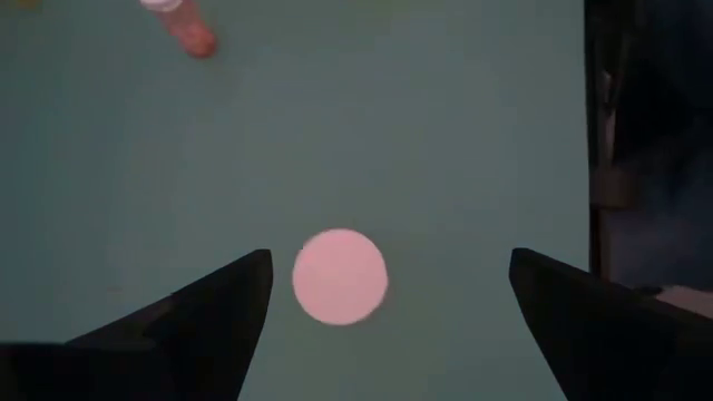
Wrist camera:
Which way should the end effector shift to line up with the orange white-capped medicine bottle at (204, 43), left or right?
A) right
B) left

B) left

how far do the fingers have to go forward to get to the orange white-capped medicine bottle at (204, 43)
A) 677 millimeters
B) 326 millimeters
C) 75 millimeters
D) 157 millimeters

D) 157 millimeters

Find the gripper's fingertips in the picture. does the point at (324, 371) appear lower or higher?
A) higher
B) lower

B) lower

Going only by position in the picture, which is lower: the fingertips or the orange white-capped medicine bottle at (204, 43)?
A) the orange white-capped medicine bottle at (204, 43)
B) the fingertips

B) the fingertips

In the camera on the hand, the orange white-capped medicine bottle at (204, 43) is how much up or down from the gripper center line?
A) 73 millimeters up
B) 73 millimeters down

A) 73 millimeters up

